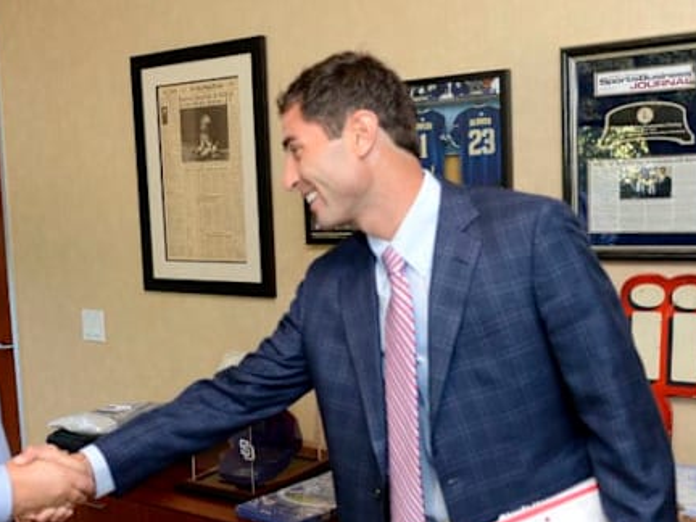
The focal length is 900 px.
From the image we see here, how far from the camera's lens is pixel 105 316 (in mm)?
3237

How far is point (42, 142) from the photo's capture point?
335 centimetres

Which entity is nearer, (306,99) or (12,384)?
(306,99)

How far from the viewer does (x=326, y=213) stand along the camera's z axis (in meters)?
1.64

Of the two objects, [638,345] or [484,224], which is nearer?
[484,224]

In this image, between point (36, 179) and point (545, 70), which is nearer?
point (545, 70)

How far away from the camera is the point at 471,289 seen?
149 cm

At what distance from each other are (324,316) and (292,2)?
4.27 feet

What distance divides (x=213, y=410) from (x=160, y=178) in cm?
133

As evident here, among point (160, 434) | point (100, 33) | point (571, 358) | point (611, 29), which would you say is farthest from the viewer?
point (100, 33)

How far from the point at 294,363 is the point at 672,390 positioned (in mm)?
942

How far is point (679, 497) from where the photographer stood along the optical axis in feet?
6.38

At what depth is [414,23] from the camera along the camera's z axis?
246 centimetres

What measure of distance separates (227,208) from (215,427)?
1131 mm

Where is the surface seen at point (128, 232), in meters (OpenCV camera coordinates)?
(-0.78, -0.10, 3.15)

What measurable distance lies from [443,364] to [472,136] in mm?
1039

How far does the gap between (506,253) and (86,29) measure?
220 centimetres

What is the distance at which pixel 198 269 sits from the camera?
296 centimetres

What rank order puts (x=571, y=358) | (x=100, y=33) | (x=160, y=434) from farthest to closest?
1. (x=100, y=33)
2. (x=160, y=434)
3. (x=571, y=358)

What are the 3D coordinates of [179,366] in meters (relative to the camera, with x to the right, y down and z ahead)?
(-0.58, 0.36, 3.06)

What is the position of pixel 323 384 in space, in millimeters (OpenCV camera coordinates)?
(-47, 229, 1673)

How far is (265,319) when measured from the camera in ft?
9.33

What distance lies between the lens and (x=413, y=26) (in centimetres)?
247
